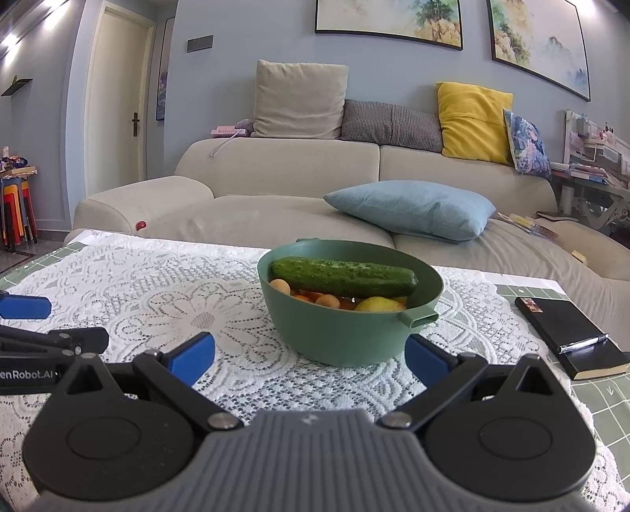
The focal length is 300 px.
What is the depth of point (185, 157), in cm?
133.9
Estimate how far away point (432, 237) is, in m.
0.732
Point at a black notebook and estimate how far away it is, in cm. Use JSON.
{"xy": [561, 324], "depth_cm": 32.4}
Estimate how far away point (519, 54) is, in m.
1.013
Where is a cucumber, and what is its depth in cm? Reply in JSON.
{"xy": [325, 276], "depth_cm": 31.3}
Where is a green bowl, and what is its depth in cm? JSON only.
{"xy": [331, 336], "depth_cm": 24.2}
